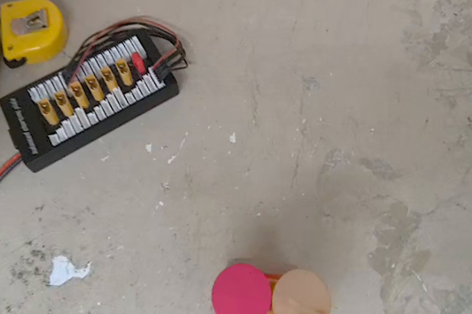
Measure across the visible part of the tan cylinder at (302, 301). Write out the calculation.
Actual span ≈ 2.9 cm
Opposite edges: (272, 293), (331, 310)
Span in pixels = √((331 − 272)² + (310 − 293)²) = 61 px
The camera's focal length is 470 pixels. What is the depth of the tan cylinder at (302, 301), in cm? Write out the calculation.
Depth = focal length × actual span / span in pixels = 470 × 2.9 / 61 = 22.3 cm
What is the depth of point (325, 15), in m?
0.456
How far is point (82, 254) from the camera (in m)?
0.361
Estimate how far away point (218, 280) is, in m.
0.235
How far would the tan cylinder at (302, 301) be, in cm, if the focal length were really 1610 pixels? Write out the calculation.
Depth = focal length × actual span / span in pixels = 1610 × 2.9 / 61 = 76.5 cm
